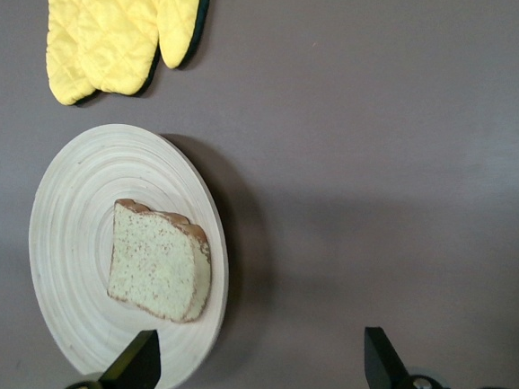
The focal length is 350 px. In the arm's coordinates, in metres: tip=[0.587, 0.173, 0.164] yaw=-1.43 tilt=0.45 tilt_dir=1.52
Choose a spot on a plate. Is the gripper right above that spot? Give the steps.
Plate: pixel (72, 189)
Spot straight below the gripper: (351, 266)
Offset right in the image ≈ -0.339 m
Offset up in the image ≈ 0.078 m
Image right, in the arm's axes = (cos(yaw), sin(yaw)) = (cos(-1.43), sin(-1.43)) = (0.140, -0.990)
Image up, in the arm's axes = (-sin(yaw), cos(yaw)) = (0.990, 0.140)
Move = offset right × image right + offset up × image up = -0.339 × (0.140, -0.990) + 0.078 × (0.990, 0.140) = (0.030, 0.347) m
Goal = tip + move = (0.587, 0.173) + (0.030, 0.347) = (0.617, 0.520) m
Length of the move = √(0.030² + 0.347²) = 0.348 m
Lined up (within 0.02 m)? 0.348 ≥ 0.02, so no
